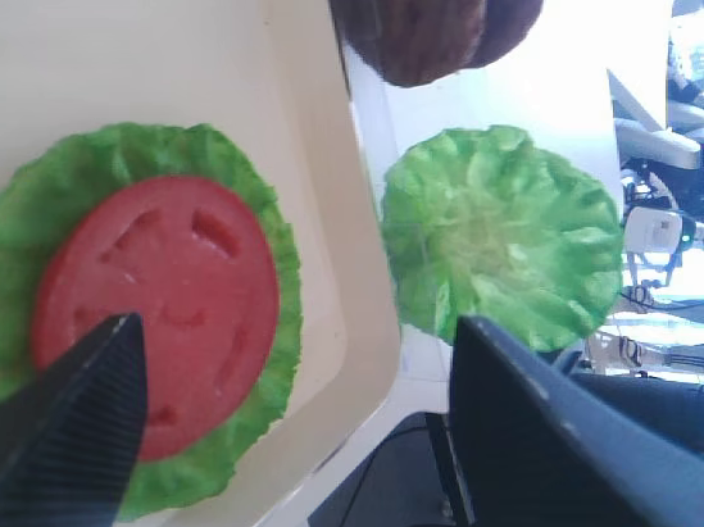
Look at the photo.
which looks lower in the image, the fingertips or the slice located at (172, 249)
In the image, the fingertips appear lower than the slice located at (172, 249).

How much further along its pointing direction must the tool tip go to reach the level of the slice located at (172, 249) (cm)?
6.4 cm or so.

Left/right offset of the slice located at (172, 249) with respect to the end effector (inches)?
Should be 1.4 in to the left.

